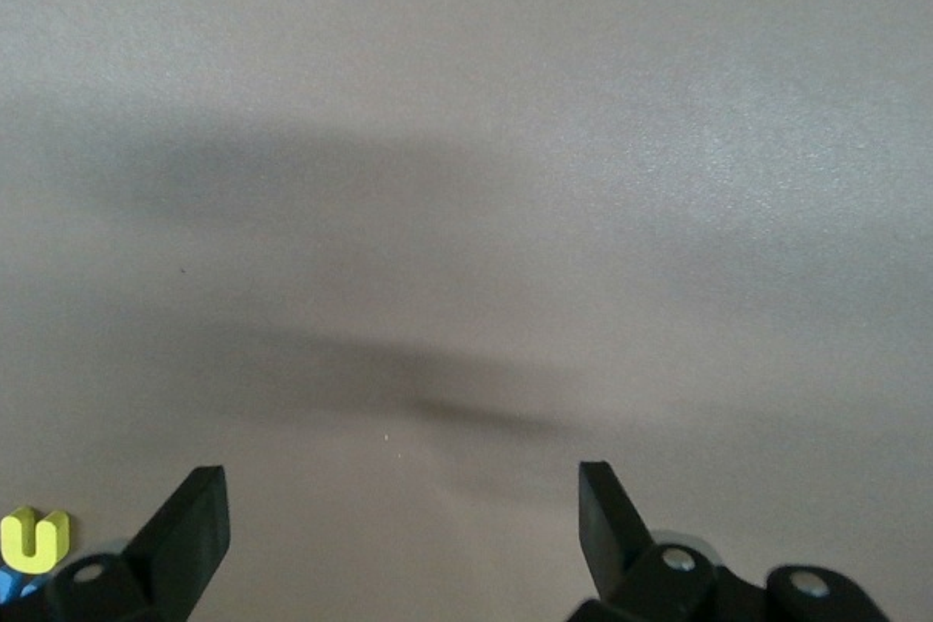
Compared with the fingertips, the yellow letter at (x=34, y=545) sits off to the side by 156 millimetres to the left.
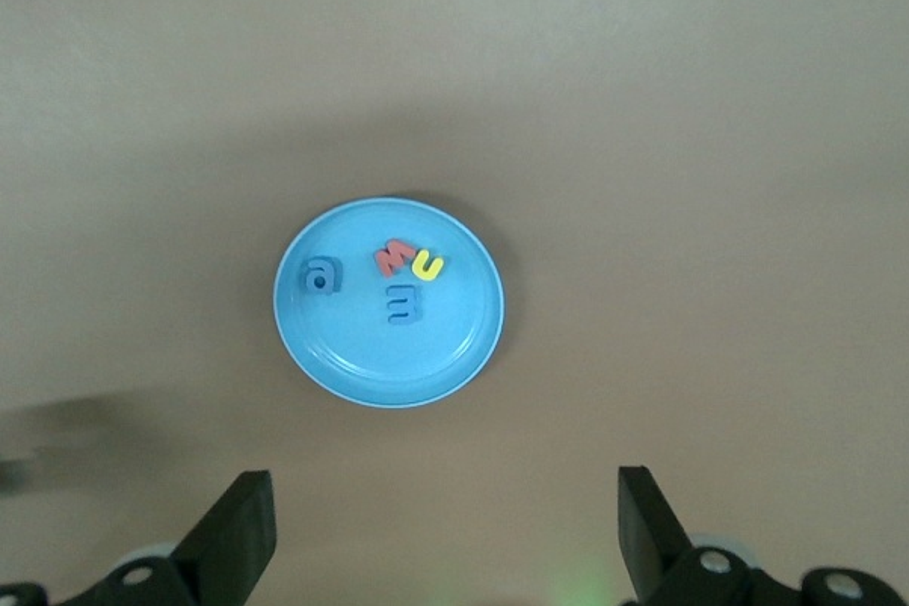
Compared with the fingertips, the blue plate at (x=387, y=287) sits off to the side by 73 millimetres to the left.
